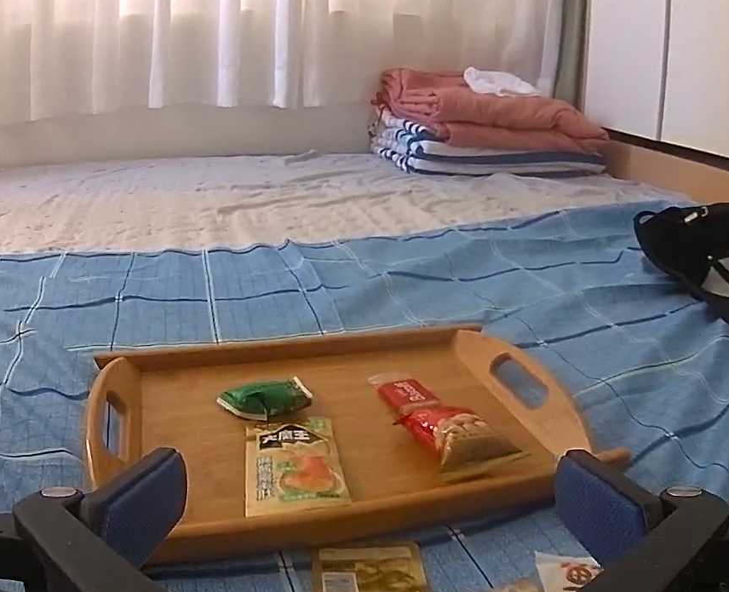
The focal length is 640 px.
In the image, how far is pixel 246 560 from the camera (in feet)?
1.135

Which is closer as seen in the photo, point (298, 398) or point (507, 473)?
point (507, 473)

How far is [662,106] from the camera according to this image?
141.4cm

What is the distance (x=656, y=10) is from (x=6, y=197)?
63.40 inches

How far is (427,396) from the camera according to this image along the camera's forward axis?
0.506 meters

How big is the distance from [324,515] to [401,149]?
1.366 m

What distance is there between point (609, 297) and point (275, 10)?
4.145 feet

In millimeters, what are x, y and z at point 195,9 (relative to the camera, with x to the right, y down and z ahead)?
(-454, -764, 1541)

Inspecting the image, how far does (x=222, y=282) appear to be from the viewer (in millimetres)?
785

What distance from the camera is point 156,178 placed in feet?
4.630

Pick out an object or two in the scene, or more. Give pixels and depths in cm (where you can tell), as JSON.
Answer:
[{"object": "wooden tray", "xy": [213, 475], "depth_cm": 41.2}, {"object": "red stick packet", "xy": [406, 393]}]

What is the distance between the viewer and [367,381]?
1.802 ft

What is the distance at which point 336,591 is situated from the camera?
321 mm

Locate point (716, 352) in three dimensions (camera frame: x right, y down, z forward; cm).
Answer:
(38.3, 6.1, 61.7)

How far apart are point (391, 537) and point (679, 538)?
0.317 meters

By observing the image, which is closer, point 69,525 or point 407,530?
point 69,525

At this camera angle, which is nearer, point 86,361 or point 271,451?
point 271,451

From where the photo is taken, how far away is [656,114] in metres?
1.438
